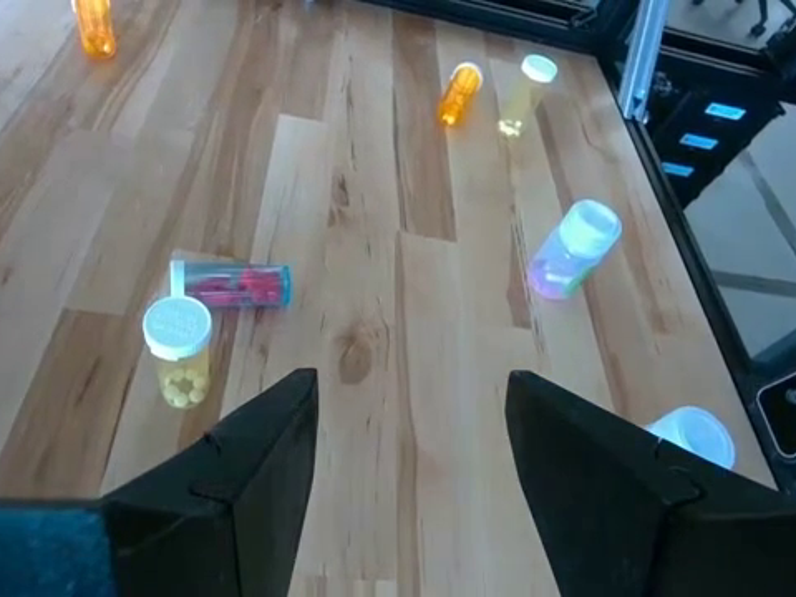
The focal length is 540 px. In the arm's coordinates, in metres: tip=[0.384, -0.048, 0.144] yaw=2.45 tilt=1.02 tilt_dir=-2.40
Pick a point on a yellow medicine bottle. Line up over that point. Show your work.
Yellow medicine bottle: pixel (176, 324)
Spot straight below the gripper: (319, 569)
Error right in the image ~ -0.071 m
Error up in the image ~ 0.075 m
Image right, in the arm's axes = (cos(yaw), sin(yaw)) = (cos(2.45), sin(2.45)) = (-0.770, 0.638)
Image up, in the arm's axes = (-sin(yaw), cos(yaw)) = (-0.638, -0.770)
Move = error right * image right + error up * image up = -0.071 * (-0.770, 0.638) + 0.075 * (-0.638, -0.770) = (0.007, -0.103) m
New position = tip + move = (0.384, -0.048) + (0.007, -0.103) = (0.391, -0.151) m
Distance to move = sqrt(0.007**2 + (-0.103)**2) = 0.103 m
Lined up before the move (within 0.02 m)? 0.103 >= 0.02, so no
